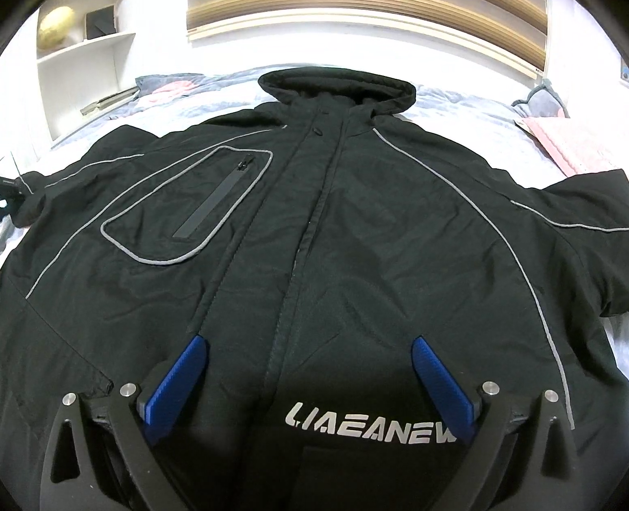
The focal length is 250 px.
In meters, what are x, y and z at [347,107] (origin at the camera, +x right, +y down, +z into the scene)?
(0.052, -0.232, 0.342)

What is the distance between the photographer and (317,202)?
182 mm

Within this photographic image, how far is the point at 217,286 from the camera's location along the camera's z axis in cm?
12.8

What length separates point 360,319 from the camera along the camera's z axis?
0.371 ft

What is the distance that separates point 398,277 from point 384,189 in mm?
93

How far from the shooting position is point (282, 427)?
0.264 feet

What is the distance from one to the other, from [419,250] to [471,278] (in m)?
0.038

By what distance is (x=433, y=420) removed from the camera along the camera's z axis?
0.075 meters

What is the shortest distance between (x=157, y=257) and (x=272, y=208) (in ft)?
0.285

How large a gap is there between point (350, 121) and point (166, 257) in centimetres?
28.2

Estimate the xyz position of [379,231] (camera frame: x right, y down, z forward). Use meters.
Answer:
(0.042, -0.016, 0.161)

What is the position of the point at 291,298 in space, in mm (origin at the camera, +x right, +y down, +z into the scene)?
(-11, 22, 124)

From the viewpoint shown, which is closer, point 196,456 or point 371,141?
point 196,456

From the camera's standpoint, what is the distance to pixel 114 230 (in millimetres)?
154

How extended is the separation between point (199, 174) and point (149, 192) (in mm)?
51

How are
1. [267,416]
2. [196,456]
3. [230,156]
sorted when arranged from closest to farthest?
1. [196,456]
2. [267,416]
3. [230,156]

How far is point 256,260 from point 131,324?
0.268ft

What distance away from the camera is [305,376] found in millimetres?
97

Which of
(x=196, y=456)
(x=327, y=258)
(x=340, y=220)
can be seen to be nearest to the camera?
(x=196, y=456)

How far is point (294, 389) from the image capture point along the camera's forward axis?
3.67 inches

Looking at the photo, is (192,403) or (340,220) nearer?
(192,403)

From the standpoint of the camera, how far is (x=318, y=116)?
313 mm

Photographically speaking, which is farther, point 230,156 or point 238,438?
point 230,156
